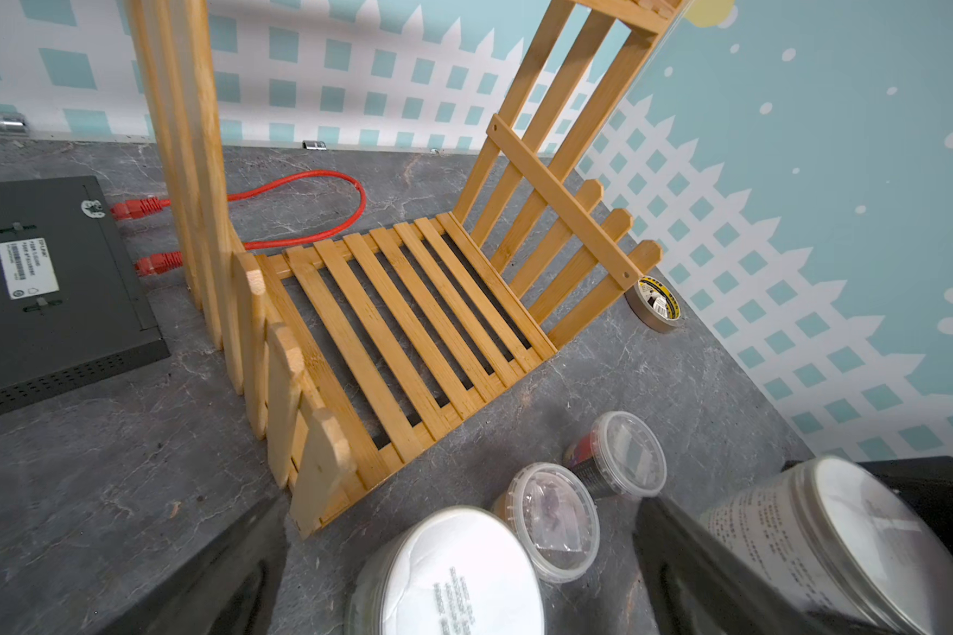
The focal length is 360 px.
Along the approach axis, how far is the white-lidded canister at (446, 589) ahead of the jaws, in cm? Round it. 4 cm
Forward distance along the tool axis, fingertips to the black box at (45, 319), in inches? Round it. 5 in
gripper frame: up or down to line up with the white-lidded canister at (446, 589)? down
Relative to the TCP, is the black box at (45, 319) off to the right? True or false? false
